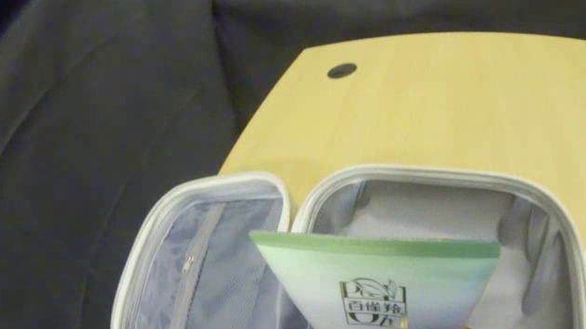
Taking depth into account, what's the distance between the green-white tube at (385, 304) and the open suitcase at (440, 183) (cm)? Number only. 19.0
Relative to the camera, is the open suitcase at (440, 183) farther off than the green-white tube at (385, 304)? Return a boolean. true
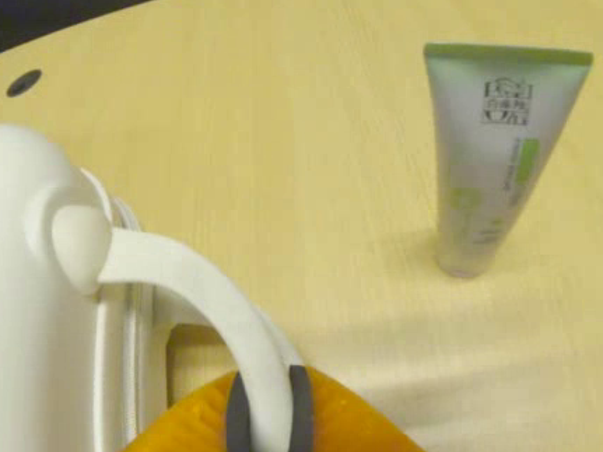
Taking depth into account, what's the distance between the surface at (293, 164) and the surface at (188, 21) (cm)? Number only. 34.2
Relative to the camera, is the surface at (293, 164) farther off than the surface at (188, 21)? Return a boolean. false
